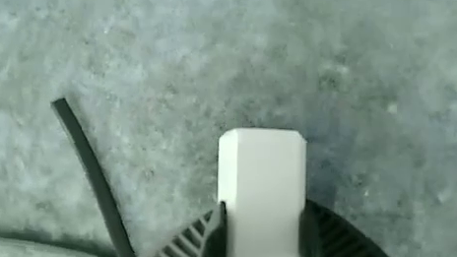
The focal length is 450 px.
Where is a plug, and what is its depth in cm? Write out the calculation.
Position in the image: (262, 203)
Opposite edges: (228, 232), (300, 232)
Size in pixels = 300 - 228 = 72 px
Actual size: about 2.0 cm
Distance from the camera = focal length * actual size / size in pixels = 450 * 2.0 / 72 = 12.5 cm
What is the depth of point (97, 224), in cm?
14.4
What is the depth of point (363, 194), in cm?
13.8
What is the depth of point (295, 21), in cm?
13.9
